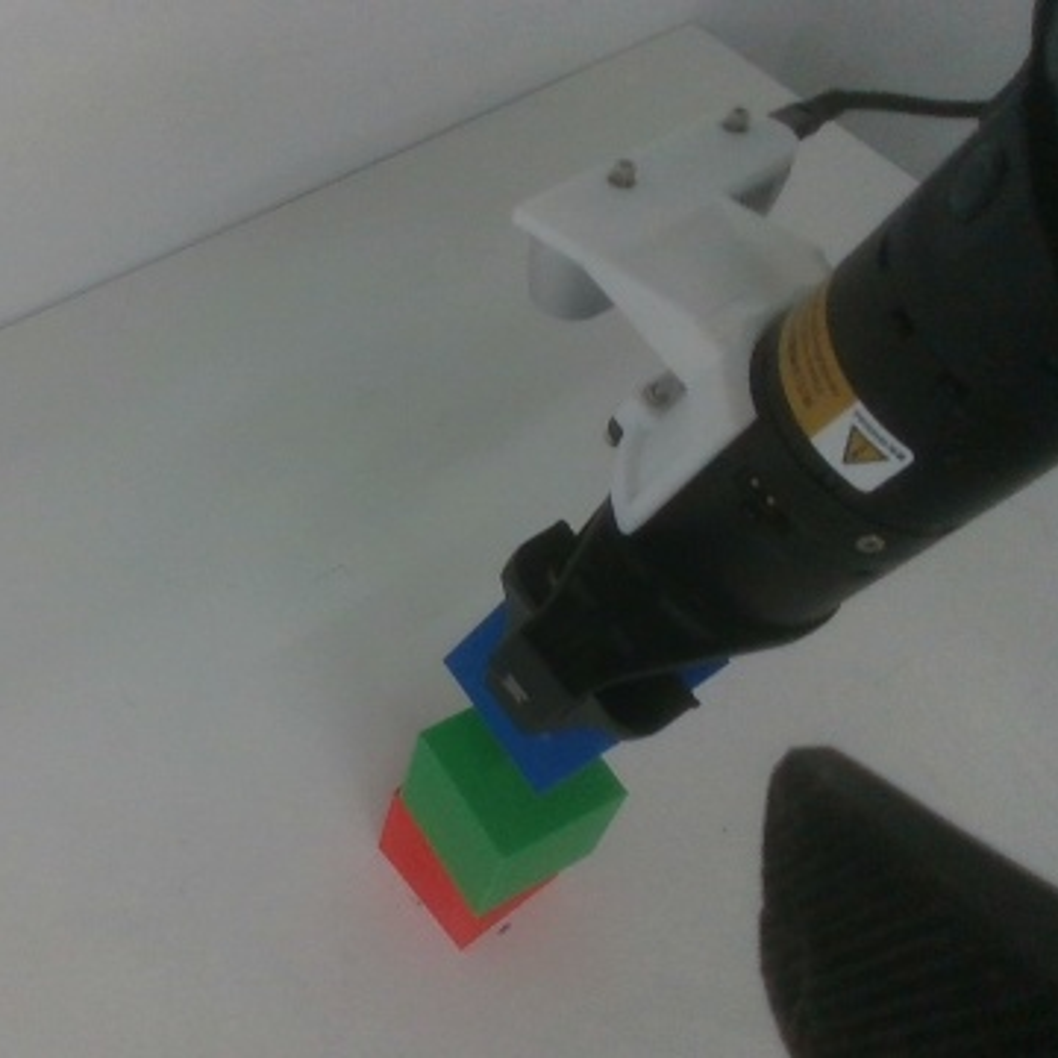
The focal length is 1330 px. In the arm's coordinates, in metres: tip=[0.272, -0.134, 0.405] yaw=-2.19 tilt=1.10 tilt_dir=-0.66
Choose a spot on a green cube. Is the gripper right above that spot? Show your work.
Green cube: at (509, 833)
Going straight down, the gripper lands: below the picture
Error right in the picture ≈ 0.066 m
Error up in the picture ≈ 0.144 m
Picture right, in the arm's axes = (cos(yaw), sin(yaw)) = (cos(-2.19), sin(-2.19)) = (-0.580, -0.814)
Picture up, in the arm's axes = (-sin(yaw), cos(yaw)) = (0.814, -0.580)
Move = error right * picture right + error up * picture up = 0.066 * (-0.580, -0.814) + 0.144 * (0.814, -0.580) = (0.079, -0.137) m
Goal = tip + move = (0.272, -0.134) + (0.079, -0.137) = (0.351, -0.271) m
Distance to move = sqrt(0.079^2 + (-0.137)^2) = 0.158 m
Lined up (within 0.02 m)? 0.158 >= 0.02, so no
